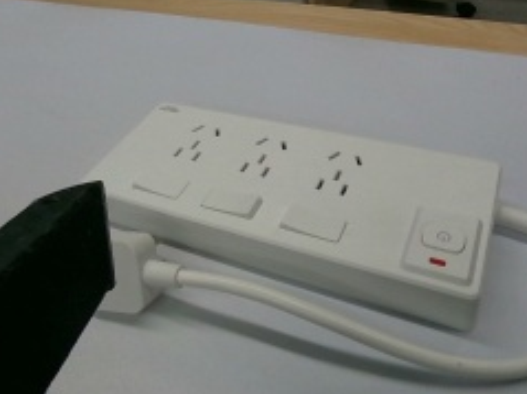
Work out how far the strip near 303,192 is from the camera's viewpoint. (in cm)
24.1 centimetres from the camera.
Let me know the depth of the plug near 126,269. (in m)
That's 0.210 metres.
